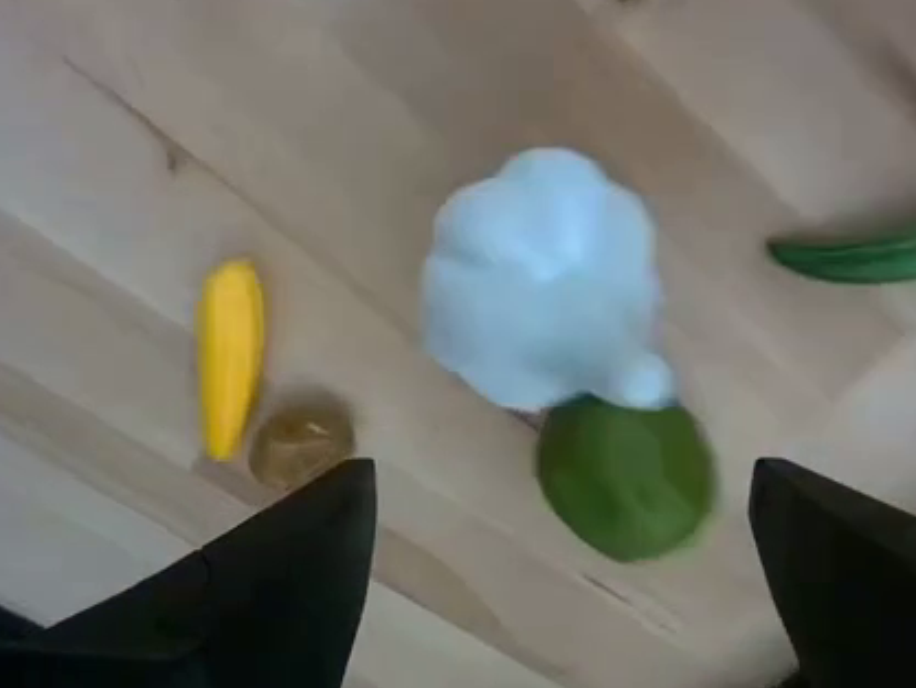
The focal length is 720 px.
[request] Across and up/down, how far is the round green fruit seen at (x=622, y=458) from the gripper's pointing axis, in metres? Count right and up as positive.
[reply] 0.017, -0.027
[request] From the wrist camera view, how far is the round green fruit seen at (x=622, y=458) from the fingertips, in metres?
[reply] 0.073
